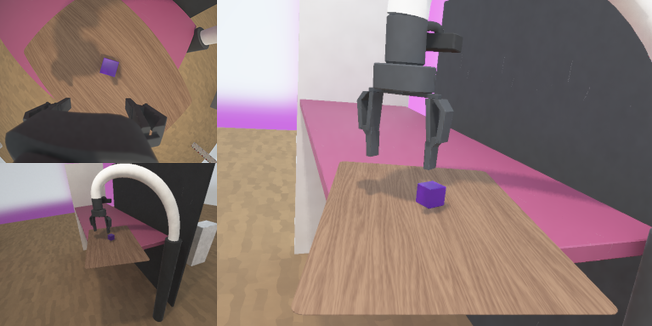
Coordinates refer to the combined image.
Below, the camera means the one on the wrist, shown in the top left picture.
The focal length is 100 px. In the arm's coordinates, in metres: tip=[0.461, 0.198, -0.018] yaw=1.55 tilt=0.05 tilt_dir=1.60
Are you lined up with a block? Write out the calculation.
Block: at (109, 67)
Going straight down, the gripper lands at: (99, 93)
Error right in the image ≈ 0.024 m
Error up in the image ≈ 0.063 m
Image right, in the arm's axes = (cos(yaw), sin(yaw)) = (cos(1.55), sin(1.55)) = (0.021, 1.000)
Image up, in the arm's axes = (-sin(yaw), cos(yaw)) = (-1.000, 0.021)
Move = error right × image right + error up × image up = 0.024 × (0.021, 1.000) + 0.063 × (-1.000, 0.021) = (-0.062, 0.025) m
Target = tip + move = (0.461, 0.198) + (-0.062, 0.025) = (0.399, 0.223) m
Length of the move = √((-0.062)² + 0.025²) = 0.067 m
Lined up (within 0.02 m)? 0.067 ≥ 0.02, so no
